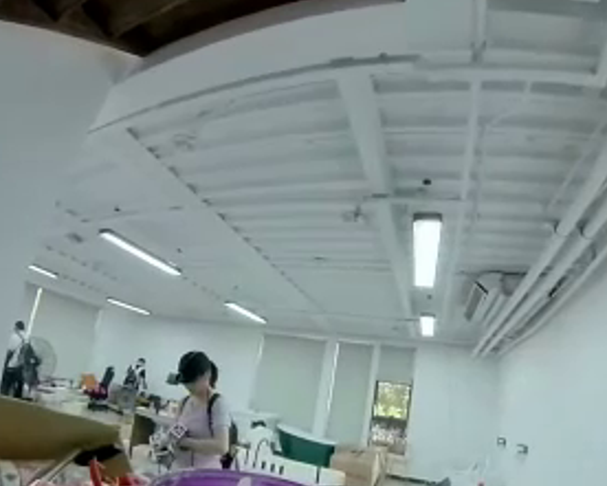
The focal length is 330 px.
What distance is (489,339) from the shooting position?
12.368 feet

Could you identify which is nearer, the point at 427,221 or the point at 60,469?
the point at 60,469

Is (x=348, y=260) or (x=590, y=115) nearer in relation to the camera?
(x=590, y=115)

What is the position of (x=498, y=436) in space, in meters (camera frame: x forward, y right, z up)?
(3.466, 2.612, -2.483)

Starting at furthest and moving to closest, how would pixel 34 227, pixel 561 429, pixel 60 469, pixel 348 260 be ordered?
pixel 348 260, pixel 561 429, pixel 34 227, pixel 60 469

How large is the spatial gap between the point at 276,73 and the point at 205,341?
4.204 m

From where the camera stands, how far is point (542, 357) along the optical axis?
2.804 m

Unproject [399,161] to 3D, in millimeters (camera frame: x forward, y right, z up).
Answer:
(2176, 620, 552)

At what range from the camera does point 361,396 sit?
4.127 m

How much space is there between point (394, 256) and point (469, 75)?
1905 millimetres

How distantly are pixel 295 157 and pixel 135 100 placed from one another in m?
1.072

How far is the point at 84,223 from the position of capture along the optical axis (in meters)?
3.629

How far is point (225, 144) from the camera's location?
2353 mm

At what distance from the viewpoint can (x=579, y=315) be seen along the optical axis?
2.190 m

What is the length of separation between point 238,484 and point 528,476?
151.98 inches

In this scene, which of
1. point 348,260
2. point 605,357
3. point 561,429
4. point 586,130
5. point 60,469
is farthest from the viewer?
point 348,260

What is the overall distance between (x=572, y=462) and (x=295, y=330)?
3792mm

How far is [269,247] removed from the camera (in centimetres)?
373.0

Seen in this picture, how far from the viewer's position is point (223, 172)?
267.2 centimetres

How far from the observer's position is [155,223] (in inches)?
137.54

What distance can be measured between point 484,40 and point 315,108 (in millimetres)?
1025

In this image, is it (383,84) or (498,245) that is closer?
(383,84)

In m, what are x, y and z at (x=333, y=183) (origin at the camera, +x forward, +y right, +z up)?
(2.555, 0.220, 0.454)
